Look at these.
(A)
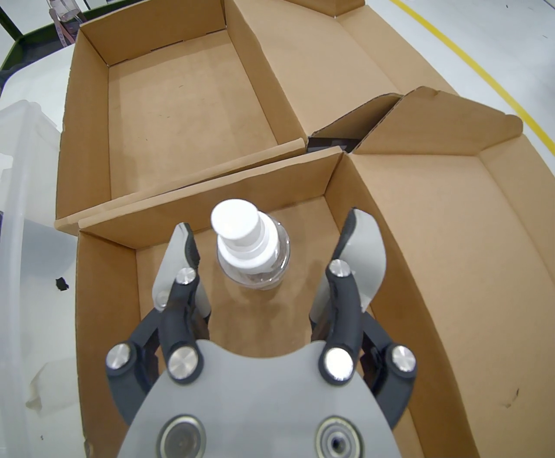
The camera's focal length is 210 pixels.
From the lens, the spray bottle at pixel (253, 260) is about 8 centimeters away.
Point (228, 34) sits 31 centimeters from the camera.
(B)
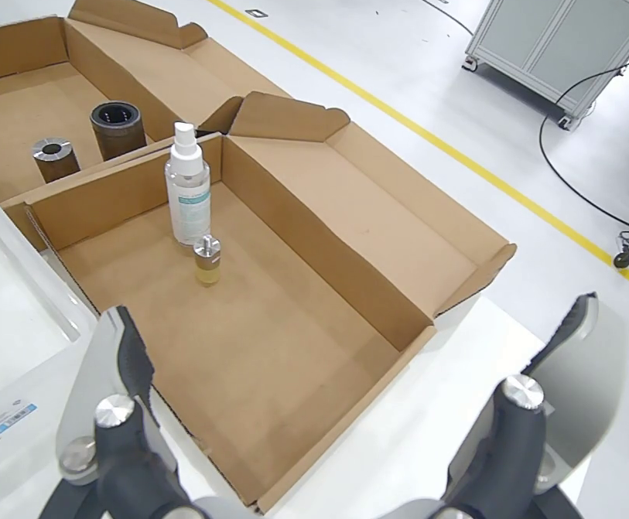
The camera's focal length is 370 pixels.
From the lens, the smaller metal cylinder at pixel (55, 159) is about 39 centimeters away.
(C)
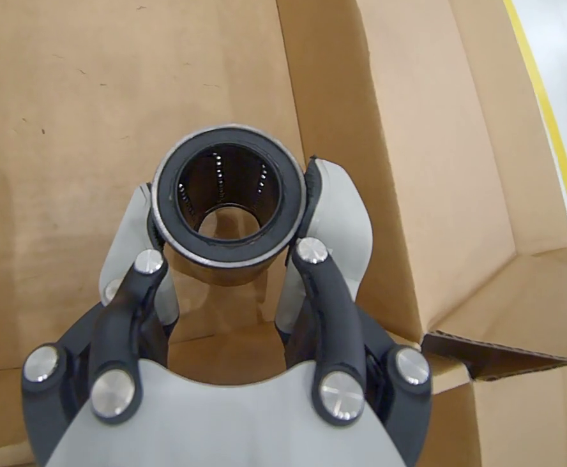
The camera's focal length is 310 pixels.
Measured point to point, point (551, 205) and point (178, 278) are 33 centimeters apart.
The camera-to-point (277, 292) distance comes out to 19 centimeters.
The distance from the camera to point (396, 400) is 7 centimeters.
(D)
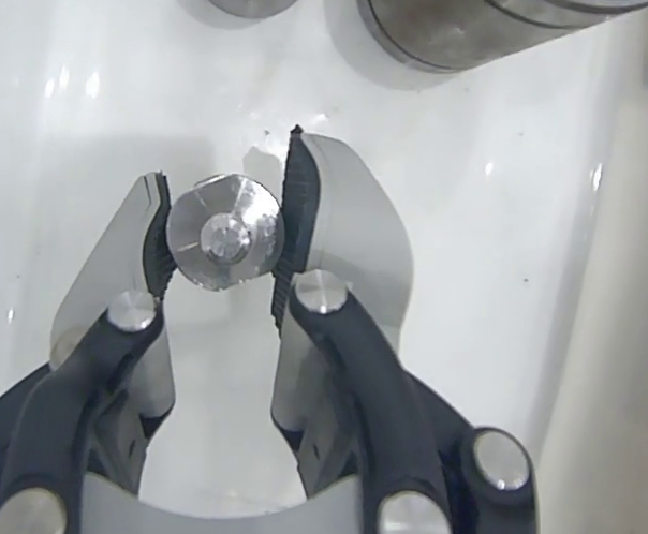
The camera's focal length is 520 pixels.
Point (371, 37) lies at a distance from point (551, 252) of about 9 centimeters.
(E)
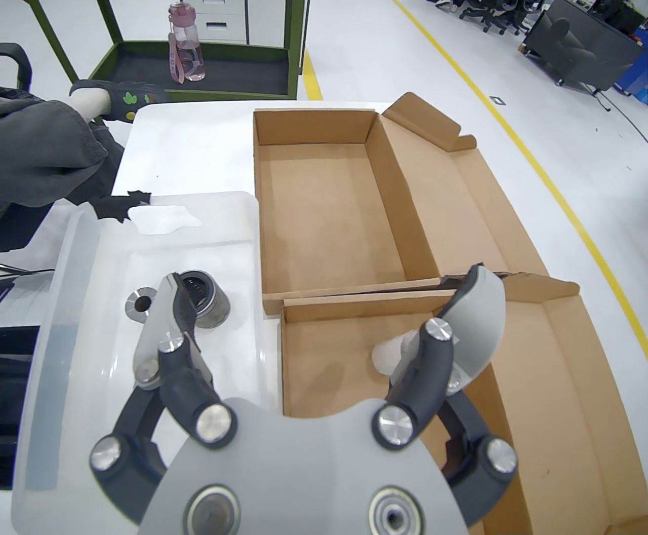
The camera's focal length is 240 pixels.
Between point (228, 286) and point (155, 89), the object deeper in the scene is point (155, 89).
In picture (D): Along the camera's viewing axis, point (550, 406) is 19 centimeters out.
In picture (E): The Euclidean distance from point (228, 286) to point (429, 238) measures 27 centimeters.
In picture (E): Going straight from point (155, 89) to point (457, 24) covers 379 centimeters.
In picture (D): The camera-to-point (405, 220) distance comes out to 16 centimeters.
